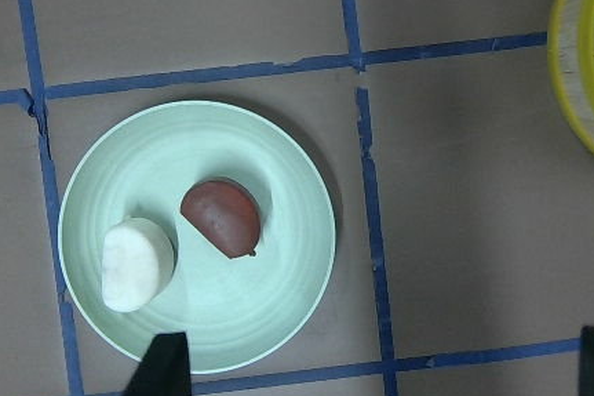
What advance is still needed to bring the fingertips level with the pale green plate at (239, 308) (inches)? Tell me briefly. I'd say 12.4 inches.
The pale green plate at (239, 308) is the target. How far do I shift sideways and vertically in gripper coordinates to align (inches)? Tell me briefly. You'd move 3.3 inches to the left and 4.9 inches down.
